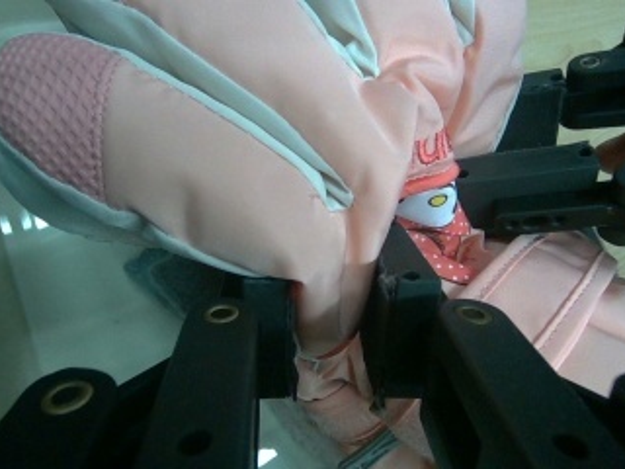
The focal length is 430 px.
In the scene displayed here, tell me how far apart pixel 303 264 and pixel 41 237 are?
5.07 inches

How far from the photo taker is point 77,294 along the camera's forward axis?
0.512 feet

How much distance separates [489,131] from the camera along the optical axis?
0.344 ft

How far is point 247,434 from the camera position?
0.049 metres

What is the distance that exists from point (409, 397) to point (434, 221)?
0.043 metres

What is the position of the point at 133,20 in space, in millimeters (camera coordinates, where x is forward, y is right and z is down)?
(63, -28, -33)

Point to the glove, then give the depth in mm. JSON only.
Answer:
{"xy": [260, 147], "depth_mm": 72}

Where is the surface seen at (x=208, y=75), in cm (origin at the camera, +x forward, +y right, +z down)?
(6.8, -1.7, -2.6)

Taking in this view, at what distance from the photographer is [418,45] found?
8.3cm

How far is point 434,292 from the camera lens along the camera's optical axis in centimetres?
7.5

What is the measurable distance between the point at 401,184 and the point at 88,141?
0.055 metres

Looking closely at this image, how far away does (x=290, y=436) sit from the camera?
0.175 m

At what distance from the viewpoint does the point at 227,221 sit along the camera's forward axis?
2.86 inches

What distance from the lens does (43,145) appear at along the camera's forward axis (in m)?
0.062

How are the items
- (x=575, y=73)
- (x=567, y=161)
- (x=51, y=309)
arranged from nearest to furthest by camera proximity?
1. (x=567, y=161)
2. (x=575, y=73)
3. (x=51, y=309)

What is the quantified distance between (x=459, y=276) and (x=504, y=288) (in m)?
0.012

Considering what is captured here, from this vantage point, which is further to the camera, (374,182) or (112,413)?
(374,182)

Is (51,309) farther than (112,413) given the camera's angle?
Yes
